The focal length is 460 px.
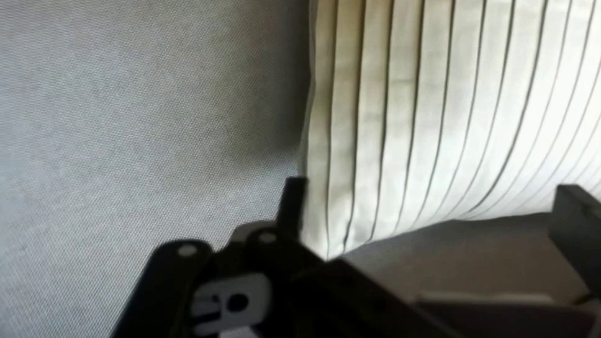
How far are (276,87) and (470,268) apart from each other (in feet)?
0.678

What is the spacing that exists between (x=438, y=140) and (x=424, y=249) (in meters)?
0.126

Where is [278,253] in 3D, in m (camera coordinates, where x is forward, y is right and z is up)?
(0.111, -0.005, -0.020)

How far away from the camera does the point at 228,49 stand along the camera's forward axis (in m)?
0.288

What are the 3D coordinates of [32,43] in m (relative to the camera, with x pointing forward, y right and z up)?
(0.264, -0.148, 0.070)

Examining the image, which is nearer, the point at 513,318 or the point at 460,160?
the point at 513,318

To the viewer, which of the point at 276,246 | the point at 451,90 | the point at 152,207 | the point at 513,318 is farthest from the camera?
the point at 152,207

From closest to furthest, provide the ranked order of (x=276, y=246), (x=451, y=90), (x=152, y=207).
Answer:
(x=276, y=246) < (x=451, y=90) < (x=152, y=207)

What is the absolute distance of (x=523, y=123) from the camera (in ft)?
0.787

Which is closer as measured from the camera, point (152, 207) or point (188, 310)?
point (188, 310)

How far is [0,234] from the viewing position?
0.267 meters

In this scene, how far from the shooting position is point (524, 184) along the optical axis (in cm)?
26.5

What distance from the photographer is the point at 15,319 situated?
0.889 feet

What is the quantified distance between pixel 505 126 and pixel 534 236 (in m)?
0.168

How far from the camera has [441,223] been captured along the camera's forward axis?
341 millimetres

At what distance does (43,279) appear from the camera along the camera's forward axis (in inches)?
10.75

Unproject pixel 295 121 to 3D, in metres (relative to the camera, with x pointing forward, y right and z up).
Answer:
(0.302, -0.003, 0.031)

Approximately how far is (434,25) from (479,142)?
0.227 ft

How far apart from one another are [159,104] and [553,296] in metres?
0.345

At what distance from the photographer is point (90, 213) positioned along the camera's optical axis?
277 millimetres

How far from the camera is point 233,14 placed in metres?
0.287

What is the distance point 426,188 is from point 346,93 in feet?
0.232
